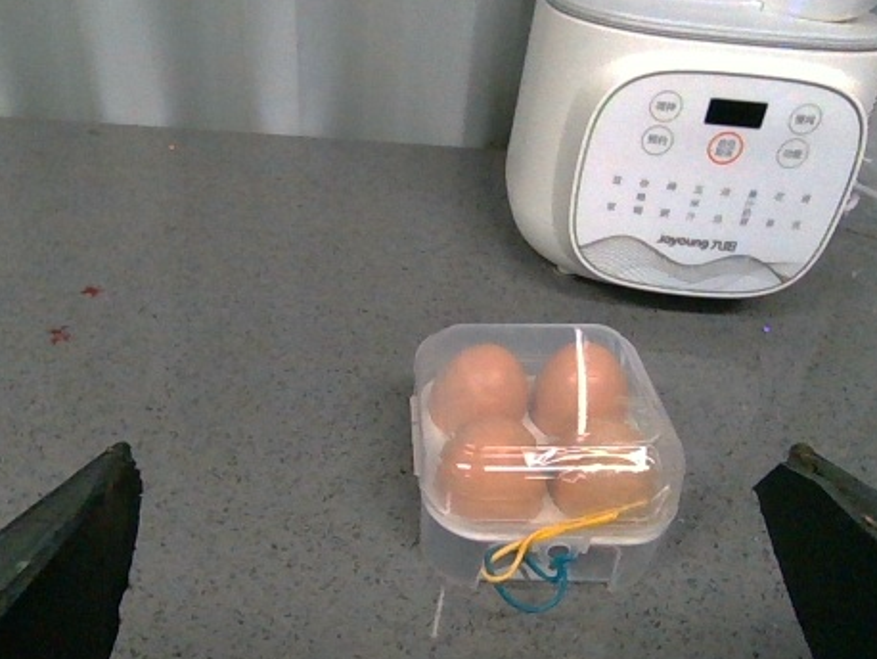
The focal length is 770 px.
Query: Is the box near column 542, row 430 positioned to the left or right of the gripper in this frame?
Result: Right, judging by the image.
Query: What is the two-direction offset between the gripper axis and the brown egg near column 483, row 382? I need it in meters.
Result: The gripper should go 0.033 m right and 0.114 m down.
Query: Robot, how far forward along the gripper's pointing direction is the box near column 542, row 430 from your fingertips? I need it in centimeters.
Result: It's 16.8 cm.
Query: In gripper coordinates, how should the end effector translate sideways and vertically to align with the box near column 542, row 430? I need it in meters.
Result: The in-plane displacement from the gripper axis to the box near column 542, row 430 amounts to 0.057 m right and 0.128 m down.
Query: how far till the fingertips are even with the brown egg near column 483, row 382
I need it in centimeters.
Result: I'd say 18.2 cm.
